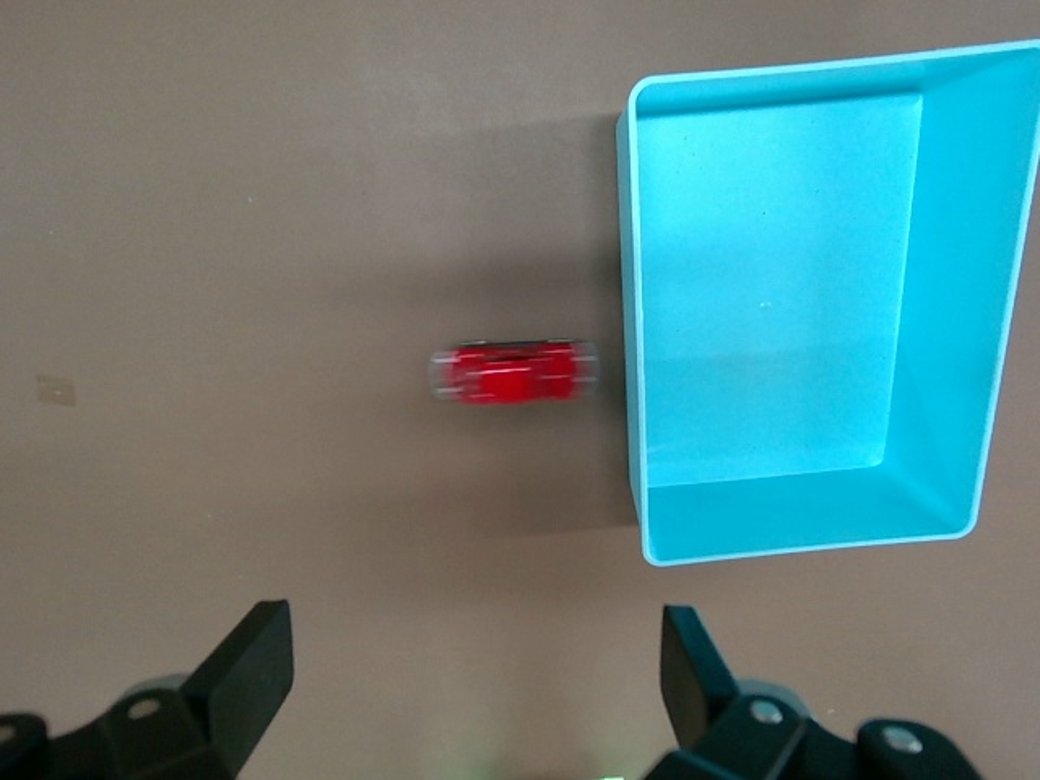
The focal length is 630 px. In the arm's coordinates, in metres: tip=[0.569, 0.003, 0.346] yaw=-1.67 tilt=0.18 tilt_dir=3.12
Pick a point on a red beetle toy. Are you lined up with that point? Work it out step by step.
Red beetle toy: pixel (512, 372)
Spot straight below the gripper: (499, 340)
Error right in the image ≈ 0.010 m
Error up in the image ≈ -0.017 m
Image right, in the arm's axes = (cos(yaw), sin(yaw)) = (cos(-1.67), sin(-1.67)) = (-0.099, -0.995)
Image up, in the arm's axes = (-sin(yaw), cos(yaw)) = (0.995, -0.099)
Move = error right × image right + error up × image up = 0.010 × (-0.099, -0.995) + (-0.017) × (0.995, -0.099) = (-0.018, -0.008) m
Target = tip + move = (0.569, 0.003) + (-0.018, -0.008) = (0.551, -0.005) m
Length of the move = √((-0.018)² + (-0.008)²) = 0.01970 m
Lined up (within 0.02 m)? 0.01970 < 0.02, so yes
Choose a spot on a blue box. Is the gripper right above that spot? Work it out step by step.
Blue box: pixel (631, 325)
Spot straight below the gripper: (499, 340)
Error right in the image ≈ 0.093 m
Error up in the image ≈ 0.021 m
Image right, in the arm's axes = (cos(yaw), sin(yaw)) = (cos(-1.67), sin(-1.67)) = (-0.099, -0.995)
Image up, in the arm's axes = (-sin(yaw), cos(yaw)) = (0.995, -0.099)
Move = error right × image right + error up × image up = 0.093 × (-0.099, -0.995) + 0.021 × (0.995, -0.099) = (0.012, -0.095) m
Target = tip + move = (0.569, 0.003) + (0.012, -0.095) = (0.581, -0.092) m
Length of the move = √(0.012² + (-0.095)²) = 0.096 m
Lined up (within 0.02 m)? 0.096 ≥ 0.02, so no
